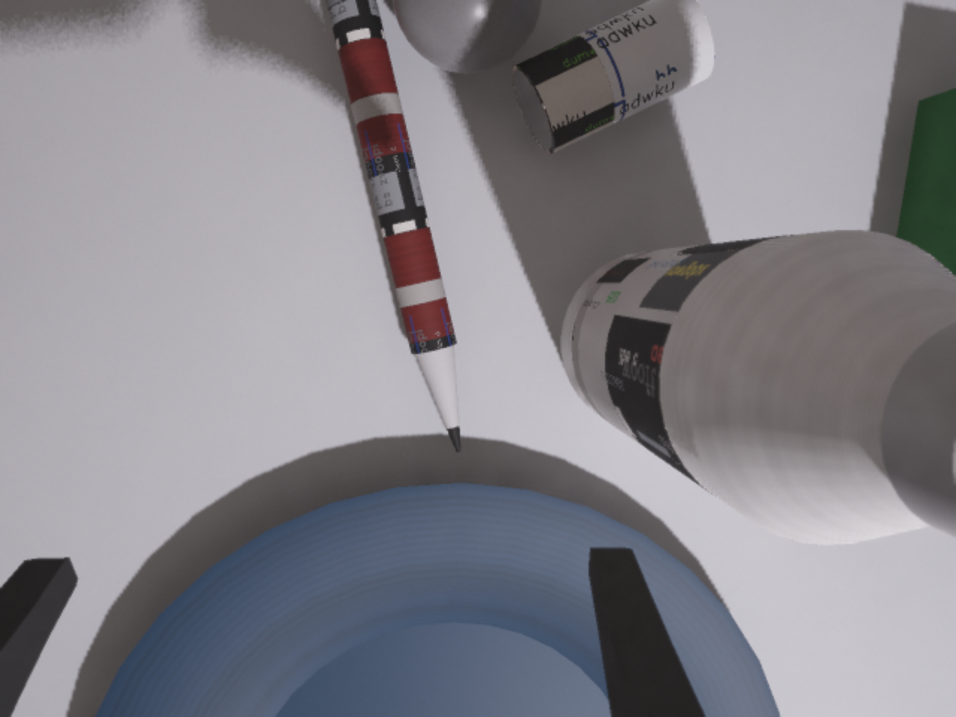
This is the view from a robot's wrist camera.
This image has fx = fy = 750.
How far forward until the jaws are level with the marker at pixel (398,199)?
0.108 m
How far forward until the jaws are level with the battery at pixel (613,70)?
0.115 m
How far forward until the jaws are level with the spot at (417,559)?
0.067 m
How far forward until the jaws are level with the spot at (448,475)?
0.087 m
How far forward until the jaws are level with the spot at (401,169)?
0.112 m
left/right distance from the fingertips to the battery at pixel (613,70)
0.062 m to the right
